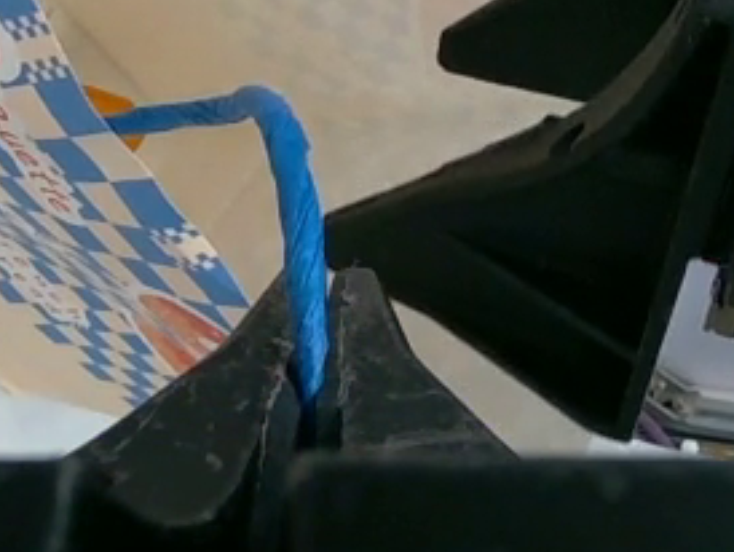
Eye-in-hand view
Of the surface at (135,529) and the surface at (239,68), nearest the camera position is the surface at (135,529).
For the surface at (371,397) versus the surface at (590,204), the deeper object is the surface at (590,204).
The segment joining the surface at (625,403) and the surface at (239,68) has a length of 28.6 cm.
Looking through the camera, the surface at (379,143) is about 43.2 cm away.
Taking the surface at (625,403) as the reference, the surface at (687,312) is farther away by 65.5 cm.
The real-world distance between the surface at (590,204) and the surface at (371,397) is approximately 10.6 cm.
